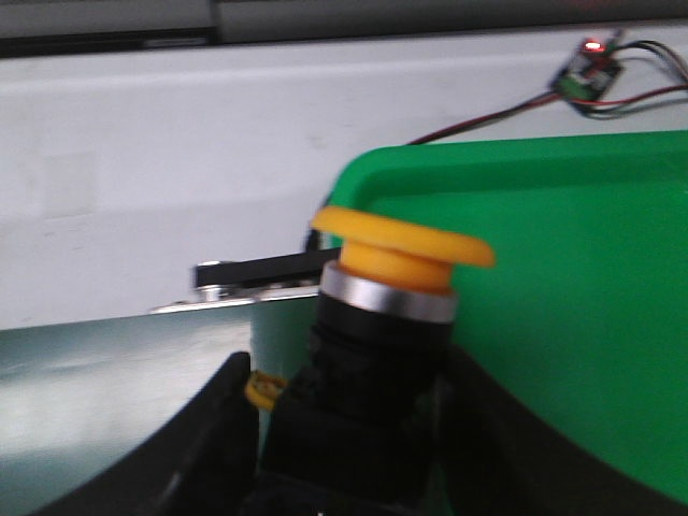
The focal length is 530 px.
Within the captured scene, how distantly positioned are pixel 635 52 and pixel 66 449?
411mm

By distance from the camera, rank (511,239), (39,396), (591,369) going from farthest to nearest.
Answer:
(511,239) > (591,369) > (39,396)

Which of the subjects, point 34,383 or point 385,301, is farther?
point 34,383

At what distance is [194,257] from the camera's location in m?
0.31

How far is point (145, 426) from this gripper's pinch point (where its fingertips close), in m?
0.14

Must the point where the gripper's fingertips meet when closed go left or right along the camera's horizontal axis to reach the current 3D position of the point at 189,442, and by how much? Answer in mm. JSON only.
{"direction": "left", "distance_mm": 25}

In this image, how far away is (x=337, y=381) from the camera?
3.72 inches

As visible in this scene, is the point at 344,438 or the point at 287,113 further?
the point at 287,113

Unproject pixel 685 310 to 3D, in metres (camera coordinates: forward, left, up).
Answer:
(0.283, -0.183, -0.034)

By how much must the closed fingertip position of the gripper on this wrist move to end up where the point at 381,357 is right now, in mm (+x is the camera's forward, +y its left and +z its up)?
(-23, -4, 12)

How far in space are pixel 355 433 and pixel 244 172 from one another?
0.853 feet

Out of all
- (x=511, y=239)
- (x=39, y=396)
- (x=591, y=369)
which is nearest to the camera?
(x=39, y=396)

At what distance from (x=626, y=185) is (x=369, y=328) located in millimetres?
267

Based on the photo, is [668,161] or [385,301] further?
[668,161]

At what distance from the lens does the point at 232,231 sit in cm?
31.6

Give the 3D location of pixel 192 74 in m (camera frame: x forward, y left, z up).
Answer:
(0.349, 0.097, 0.112)

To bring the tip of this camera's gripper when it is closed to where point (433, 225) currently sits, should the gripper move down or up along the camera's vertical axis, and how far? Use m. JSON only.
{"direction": "up", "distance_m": 0.043}

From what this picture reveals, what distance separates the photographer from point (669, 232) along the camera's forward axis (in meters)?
0.30

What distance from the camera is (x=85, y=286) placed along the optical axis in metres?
0.30

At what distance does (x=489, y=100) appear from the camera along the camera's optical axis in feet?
1.16

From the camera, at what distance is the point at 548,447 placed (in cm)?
7.5

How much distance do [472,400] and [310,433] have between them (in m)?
0.03

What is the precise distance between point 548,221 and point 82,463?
255mm

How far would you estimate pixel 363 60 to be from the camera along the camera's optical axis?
14.21 inches

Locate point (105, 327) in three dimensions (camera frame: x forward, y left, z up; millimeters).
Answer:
(235, 103, -36)

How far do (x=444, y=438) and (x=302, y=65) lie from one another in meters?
0.32

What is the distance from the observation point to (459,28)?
14.57 inches
